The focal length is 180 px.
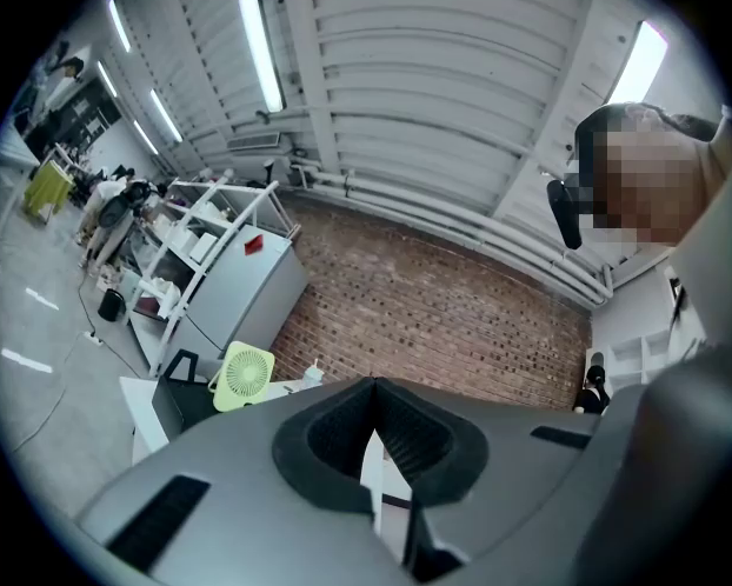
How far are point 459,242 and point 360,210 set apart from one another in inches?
47.94

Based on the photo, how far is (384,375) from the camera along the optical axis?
4.471 feet

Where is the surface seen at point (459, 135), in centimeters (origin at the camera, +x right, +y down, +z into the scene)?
(79.7, -136.4, 111.4)

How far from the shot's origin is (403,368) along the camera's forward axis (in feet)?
4.513

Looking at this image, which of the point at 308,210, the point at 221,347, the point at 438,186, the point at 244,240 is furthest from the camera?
the point at 308,210

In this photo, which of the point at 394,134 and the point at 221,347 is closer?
the point at 221,347

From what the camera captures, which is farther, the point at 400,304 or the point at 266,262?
the point at 400,304

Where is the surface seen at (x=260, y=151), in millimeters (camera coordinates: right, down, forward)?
(-1416, -1875, 1791)

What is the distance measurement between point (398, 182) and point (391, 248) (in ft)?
2.749

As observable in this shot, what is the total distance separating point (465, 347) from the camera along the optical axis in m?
1.400

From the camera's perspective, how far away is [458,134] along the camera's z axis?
111.2 cm

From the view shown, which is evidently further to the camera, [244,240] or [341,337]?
[341,337]

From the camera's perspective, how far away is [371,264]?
5.760ft

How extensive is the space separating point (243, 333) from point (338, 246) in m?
1.238

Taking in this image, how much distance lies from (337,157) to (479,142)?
1.560 meters

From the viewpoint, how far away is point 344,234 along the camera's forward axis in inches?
75.43

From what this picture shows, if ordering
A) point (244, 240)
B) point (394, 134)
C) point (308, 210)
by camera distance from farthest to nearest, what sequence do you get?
1. point (308, 210)
2. point (394, 134)
3. point (244, 240)

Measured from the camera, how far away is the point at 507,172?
3.787 feet

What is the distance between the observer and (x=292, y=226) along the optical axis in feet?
6.048

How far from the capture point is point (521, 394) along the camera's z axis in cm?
118.2

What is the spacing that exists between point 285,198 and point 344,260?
4.767 ft

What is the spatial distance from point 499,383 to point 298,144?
11.468 feet

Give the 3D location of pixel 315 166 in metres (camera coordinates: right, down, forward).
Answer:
(-0.603, -1.497, 1.808)
